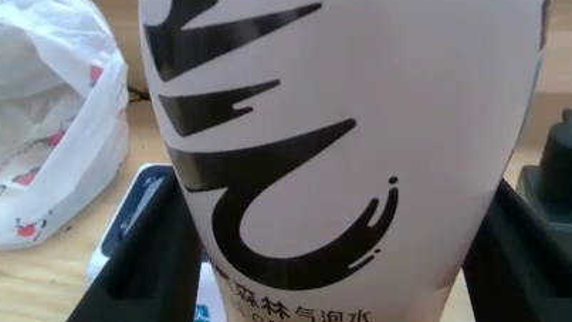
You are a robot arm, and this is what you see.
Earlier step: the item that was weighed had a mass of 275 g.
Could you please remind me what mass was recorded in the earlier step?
275 g
Compared to the surface at (127,173), how much farther from the lens is the surface at (37,132)?
About 0.097 m
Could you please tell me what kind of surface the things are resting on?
They are on a light, wood-coloured surface.
Which is the closer of the two, the surface at (110,129) or the point at pixel (149,256)?
The point at pixel (149,256)
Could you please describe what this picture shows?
A large white container with bold black brush-style lettering fills the middle of the view between dark gripper fingers, with a white plastic bag on the left and other items partly hidden behind it.
From the viewpoint of this shot, is the surface at (503,295) under 0.06 m away? Answer yes or no.
No
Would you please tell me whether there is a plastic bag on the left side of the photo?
Yes, there is a white plastic bag on the left.
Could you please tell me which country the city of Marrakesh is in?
Morocco
